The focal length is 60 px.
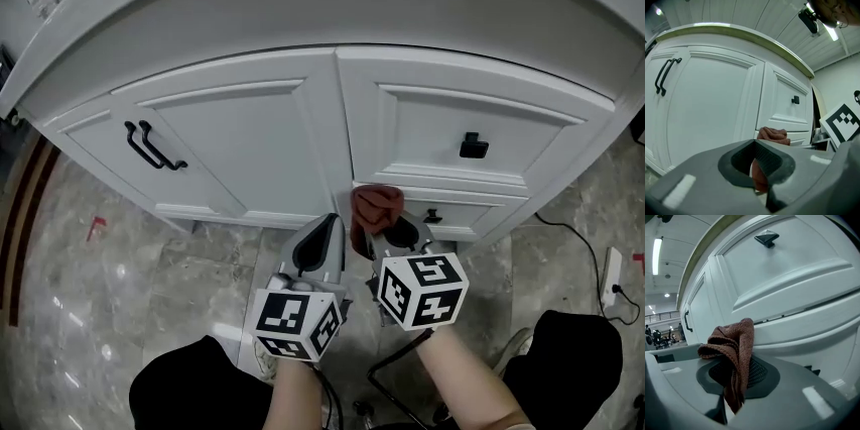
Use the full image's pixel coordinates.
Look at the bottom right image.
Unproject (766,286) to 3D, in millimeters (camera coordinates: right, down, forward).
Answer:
(21, -50, 82)

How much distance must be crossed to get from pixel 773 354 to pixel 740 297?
0.118 meters

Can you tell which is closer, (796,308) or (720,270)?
(796,308)

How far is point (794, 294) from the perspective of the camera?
2.73 inches

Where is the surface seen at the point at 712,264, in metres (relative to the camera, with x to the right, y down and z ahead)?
(-0.100, -0.153, 0.108)

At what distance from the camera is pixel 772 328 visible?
8.8 cm

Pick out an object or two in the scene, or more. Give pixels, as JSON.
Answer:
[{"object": "cloth", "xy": [733, 353]}]

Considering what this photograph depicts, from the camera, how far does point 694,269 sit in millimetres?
157

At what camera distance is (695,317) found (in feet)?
0.690

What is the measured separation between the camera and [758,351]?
10.7 centimetres

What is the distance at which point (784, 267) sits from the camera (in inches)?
2.71

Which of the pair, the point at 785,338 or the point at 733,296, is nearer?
the point at 785,338

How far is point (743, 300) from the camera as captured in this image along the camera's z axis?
3.88 inches

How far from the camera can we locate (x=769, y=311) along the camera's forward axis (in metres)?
0.086

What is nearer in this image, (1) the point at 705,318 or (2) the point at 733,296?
(2) the point at 733,296

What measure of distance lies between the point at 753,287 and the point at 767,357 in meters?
0.133

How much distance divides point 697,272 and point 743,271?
23.0 cm

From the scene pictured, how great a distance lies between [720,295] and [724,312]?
39 mm
